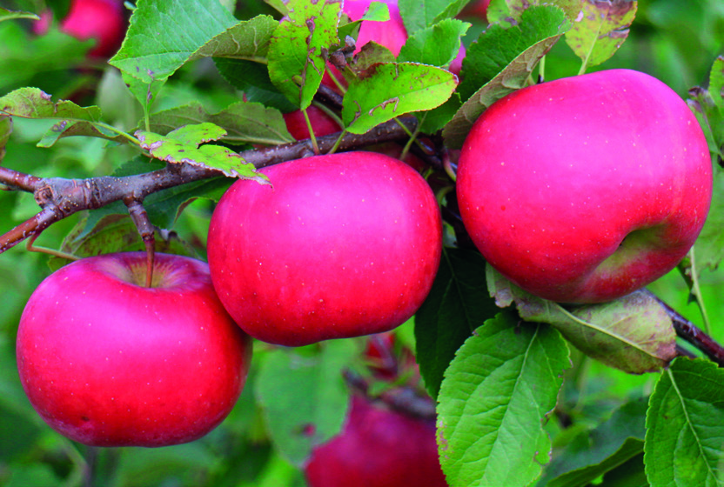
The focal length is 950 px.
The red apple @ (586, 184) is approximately 75 millimeters in width.
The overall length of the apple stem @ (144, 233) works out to 29 millimeters.
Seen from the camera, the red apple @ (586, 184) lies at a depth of 270 millimeters.
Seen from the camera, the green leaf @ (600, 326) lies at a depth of 311 millimeters.
